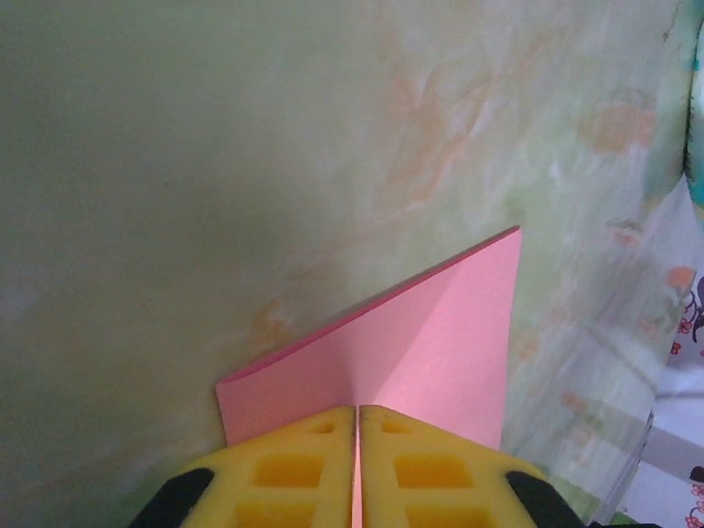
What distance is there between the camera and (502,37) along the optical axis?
0.315 ft

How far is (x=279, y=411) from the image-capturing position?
0.259 ft

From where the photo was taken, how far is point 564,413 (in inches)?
9.06

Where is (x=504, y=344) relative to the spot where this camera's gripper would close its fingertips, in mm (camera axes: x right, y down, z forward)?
(50, -3, 49)

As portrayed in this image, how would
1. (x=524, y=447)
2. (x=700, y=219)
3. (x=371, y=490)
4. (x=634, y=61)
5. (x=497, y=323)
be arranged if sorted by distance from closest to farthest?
(x=371, y=490) → (x=497, y=323) → (x=634, y=61) → (x=524, y=447) → (x=700, y=219)

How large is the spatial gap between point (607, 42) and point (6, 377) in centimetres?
17.1

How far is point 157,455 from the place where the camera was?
0.064m

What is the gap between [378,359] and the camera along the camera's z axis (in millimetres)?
96

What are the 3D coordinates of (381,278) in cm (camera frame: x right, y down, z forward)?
(0.6, 0.3, 8.9)

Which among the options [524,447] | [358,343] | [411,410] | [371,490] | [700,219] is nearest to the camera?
[371,490]

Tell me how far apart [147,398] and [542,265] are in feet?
0.431

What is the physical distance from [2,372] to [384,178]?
6.3 cm

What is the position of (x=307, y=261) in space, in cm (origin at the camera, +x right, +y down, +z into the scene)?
(-0.8, 0.0, 7.4)

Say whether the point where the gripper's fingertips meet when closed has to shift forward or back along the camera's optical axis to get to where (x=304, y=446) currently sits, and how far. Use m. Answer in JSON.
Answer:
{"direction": "back", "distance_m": 0.024}

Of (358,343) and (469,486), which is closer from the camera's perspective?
(469,486)

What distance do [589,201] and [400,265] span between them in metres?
0.111

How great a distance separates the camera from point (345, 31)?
0.067 meters

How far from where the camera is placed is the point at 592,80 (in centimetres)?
13.7

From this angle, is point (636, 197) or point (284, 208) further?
point (636, 197)

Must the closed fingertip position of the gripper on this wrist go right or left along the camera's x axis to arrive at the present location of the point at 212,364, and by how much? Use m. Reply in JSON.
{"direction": "left", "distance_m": 0.023}

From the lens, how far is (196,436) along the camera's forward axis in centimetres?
6.8

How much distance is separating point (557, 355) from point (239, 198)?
175 millimetres

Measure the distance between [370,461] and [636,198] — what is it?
21.2cm

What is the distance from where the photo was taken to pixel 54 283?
49mm

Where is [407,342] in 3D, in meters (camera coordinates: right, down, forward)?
(0.013, 0.019, 0.102)

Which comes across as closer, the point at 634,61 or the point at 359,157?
the point at 359,157

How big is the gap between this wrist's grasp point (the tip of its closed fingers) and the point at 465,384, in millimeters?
50
